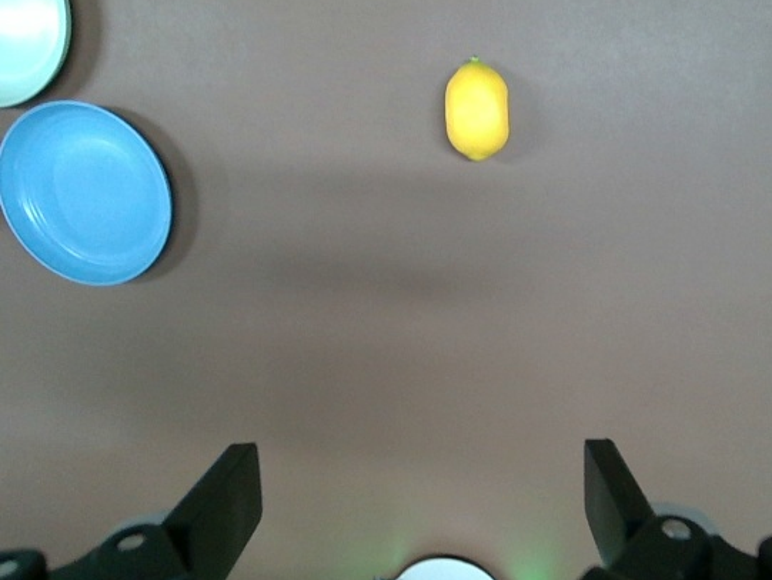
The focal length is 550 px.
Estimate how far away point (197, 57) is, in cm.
55.9
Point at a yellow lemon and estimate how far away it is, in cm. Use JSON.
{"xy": [477, 90], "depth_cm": 46.8}
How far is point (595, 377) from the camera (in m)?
0.588
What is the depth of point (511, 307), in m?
0.581
